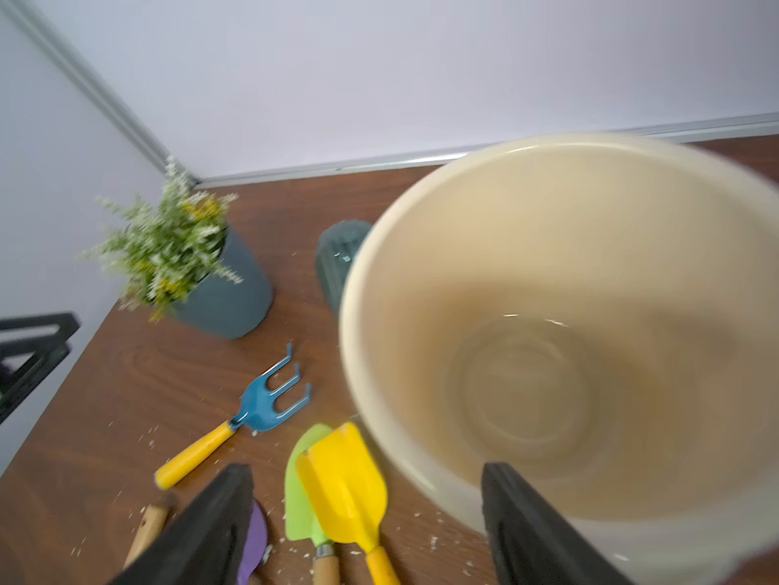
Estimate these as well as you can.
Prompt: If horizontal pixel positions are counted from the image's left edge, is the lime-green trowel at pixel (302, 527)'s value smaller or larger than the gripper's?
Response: Smaller

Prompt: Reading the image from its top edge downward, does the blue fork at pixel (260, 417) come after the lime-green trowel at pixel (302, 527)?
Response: No

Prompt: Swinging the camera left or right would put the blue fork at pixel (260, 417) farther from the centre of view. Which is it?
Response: Right

